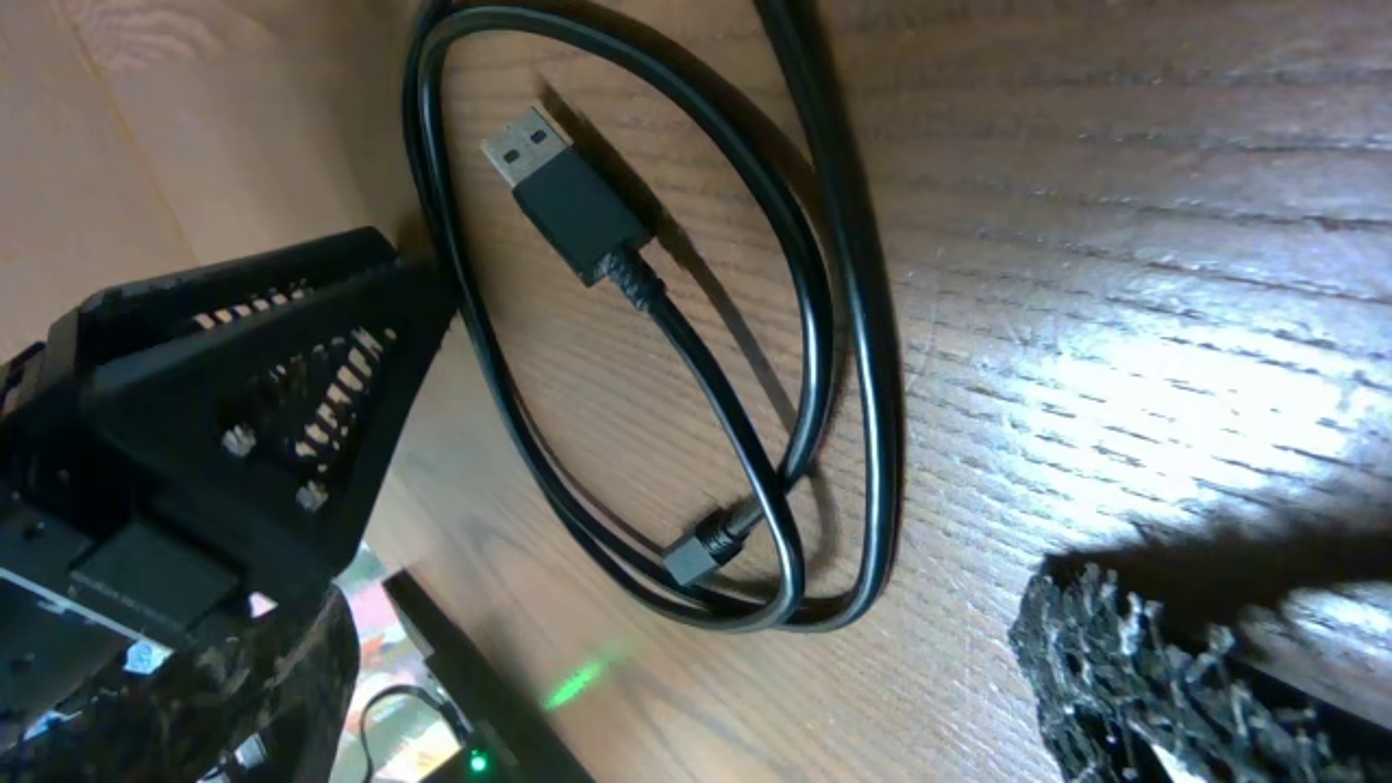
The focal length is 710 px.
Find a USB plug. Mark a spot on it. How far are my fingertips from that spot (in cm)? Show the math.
Where the fingertips would meet: at (688, 647), depth ≈ 9.5 cm
USB plug: at (573, 205), depth ≈ 11.4 cm
Forward = object depth − fingertip depth = 11.4 − 9.5 = 1.9 cm
Right of the fingertips ≈ -1.9 cm
Down from the fingertips ≈ -6.4 cm
Distance = √(forward² + right² + down²) = √(1.9² + (-1.9)² + (-6.4)²) = 6.9 cm
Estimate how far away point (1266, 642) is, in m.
0.07
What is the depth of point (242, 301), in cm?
20.3
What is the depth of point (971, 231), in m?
0.07
